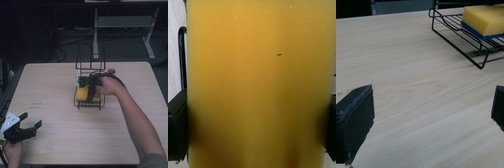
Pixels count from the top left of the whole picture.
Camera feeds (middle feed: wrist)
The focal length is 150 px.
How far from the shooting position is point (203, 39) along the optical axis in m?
0.059

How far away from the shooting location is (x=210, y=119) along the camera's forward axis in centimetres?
6.2

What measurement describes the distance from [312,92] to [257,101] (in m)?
0.023

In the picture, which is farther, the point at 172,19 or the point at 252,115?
the point at 172,19

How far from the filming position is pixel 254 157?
0.214ft

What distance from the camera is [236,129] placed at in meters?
0.063

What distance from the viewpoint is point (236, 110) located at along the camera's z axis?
0.201ft

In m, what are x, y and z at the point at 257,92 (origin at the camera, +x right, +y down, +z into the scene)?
(0.002, 0.003, 0.061)

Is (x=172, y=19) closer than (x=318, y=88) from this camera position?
No

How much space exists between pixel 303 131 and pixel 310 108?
0.010 metres

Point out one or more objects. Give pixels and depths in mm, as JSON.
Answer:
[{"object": "sponge", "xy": [260, 70], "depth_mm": 59}]

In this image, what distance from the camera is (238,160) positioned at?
0.214 ft

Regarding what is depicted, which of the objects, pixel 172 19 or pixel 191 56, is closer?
pixel 191 56

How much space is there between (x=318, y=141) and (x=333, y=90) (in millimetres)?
122

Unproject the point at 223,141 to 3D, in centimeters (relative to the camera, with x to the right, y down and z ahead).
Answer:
(-1.2, 2.4, 6.3)

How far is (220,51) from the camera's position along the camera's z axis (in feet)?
0.190

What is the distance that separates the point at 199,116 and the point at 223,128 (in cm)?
1.2

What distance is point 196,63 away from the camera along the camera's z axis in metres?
0.062
